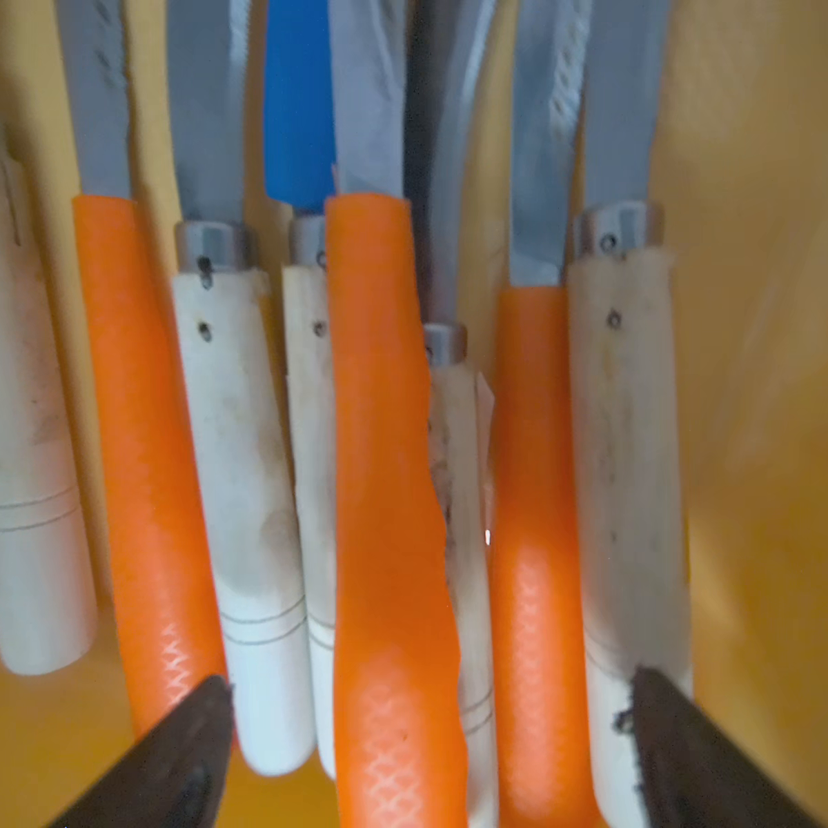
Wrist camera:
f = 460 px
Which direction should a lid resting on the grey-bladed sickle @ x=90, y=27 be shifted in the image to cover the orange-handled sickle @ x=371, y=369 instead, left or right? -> Right
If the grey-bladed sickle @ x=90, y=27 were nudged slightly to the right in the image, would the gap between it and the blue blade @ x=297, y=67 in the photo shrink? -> Yes
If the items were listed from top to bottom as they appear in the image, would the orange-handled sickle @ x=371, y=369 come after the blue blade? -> Yes
